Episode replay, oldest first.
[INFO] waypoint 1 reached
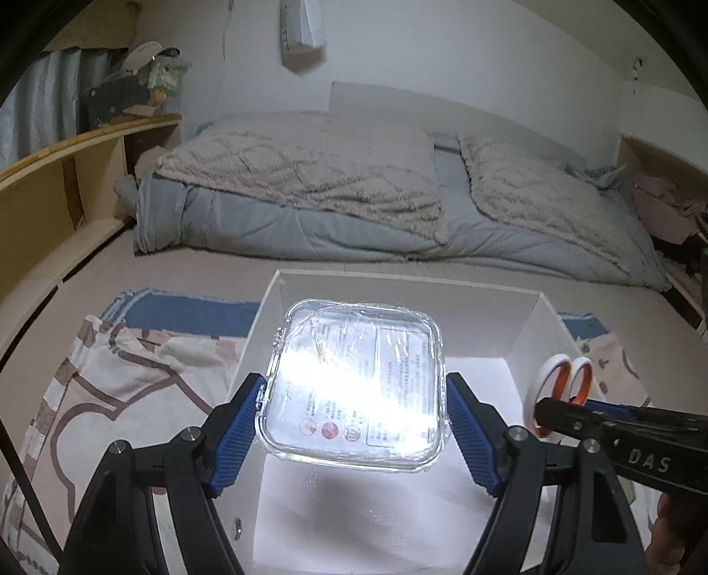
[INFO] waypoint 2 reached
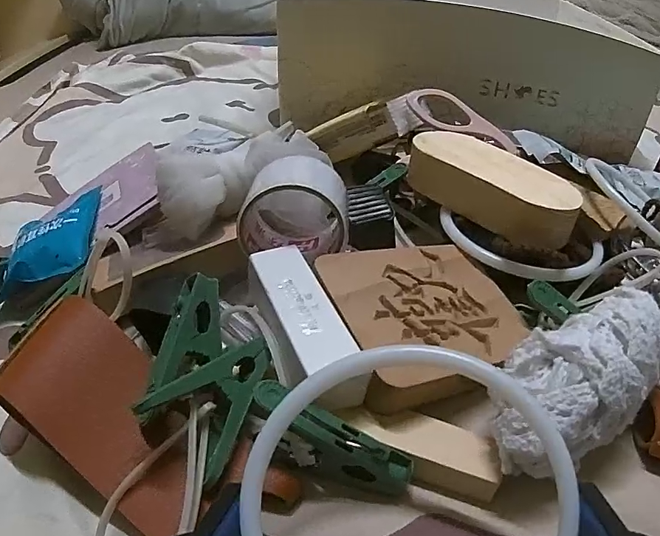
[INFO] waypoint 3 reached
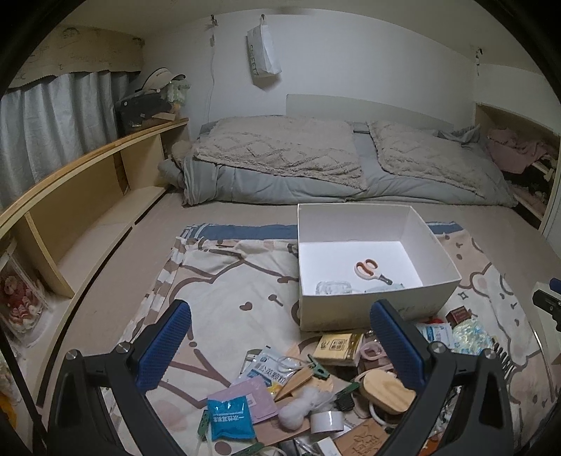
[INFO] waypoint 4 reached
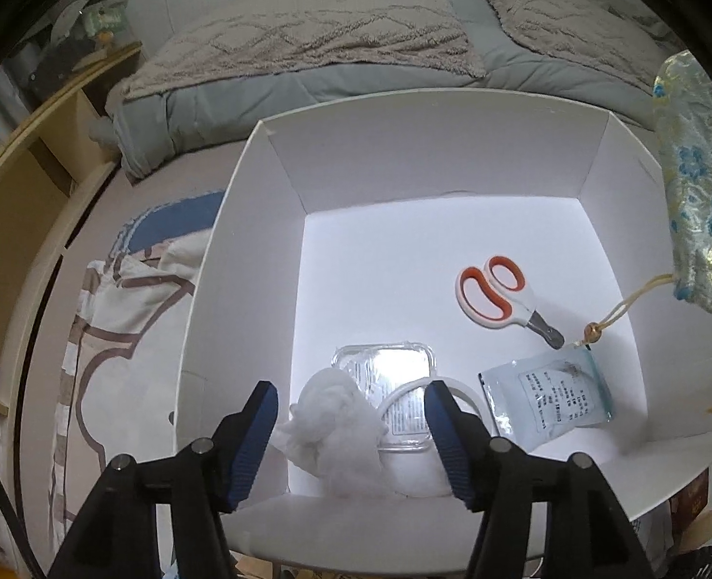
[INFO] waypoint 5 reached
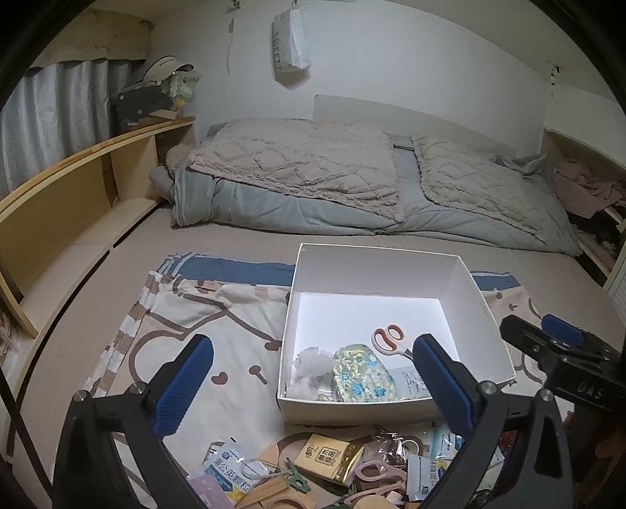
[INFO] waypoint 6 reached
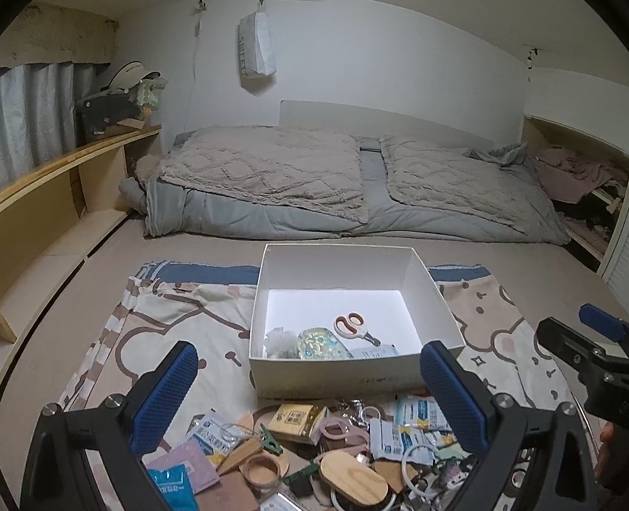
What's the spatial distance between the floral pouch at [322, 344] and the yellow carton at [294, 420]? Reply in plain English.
Around 15.2cm, point to point.
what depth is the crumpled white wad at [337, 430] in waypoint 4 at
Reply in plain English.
The depth is 15.5cm.
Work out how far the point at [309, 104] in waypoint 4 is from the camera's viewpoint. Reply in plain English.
43.3cm.
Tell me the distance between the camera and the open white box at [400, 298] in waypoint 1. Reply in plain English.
Estimated at 28.7cm.
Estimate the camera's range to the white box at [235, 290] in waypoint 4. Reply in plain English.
Close to 15.8cm.
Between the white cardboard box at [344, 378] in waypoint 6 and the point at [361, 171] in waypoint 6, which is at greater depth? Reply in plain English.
The point at [361, 171] in waypoint 6.
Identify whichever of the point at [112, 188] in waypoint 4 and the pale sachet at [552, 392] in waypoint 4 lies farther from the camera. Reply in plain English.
Farther: the point at [112, 188] in waypoint 4
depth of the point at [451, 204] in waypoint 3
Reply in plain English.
It's 78.6cm away.
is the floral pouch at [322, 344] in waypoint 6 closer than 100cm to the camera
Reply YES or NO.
YES.
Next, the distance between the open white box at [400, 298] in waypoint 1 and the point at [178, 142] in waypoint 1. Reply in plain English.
Around 104.6cm, point to point.
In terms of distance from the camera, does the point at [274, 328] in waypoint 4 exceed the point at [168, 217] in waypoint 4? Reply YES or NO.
NO.
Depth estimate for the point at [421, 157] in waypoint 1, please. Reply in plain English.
Around 67.4cm.
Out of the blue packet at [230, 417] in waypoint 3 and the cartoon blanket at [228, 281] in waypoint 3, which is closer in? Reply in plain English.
Looks like the blue packet.
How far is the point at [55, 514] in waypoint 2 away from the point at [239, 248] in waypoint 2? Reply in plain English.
Best guess: 12.6cm.
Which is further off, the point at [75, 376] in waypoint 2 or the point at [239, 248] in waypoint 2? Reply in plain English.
The point at [239, 248] in waypoint 2 is the farther one.
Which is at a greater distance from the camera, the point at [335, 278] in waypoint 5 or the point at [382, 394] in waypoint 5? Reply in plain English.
The point at [335, 278] in waypoint 5 is further.
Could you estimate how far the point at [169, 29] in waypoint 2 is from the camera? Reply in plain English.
That's 74.7cm.
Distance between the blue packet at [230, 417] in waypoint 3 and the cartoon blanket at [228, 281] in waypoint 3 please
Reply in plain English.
About 30.1cm.
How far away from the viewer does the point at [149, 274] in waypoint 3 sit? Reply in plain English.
47.0cm, roughly.
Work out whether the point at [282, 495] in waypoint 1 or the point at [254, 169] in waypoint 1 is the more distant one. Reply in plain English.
It's the point at [254, 169] in waypoint 1.
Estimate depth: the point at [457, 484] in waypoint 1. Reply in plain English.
Around 20.6cm.
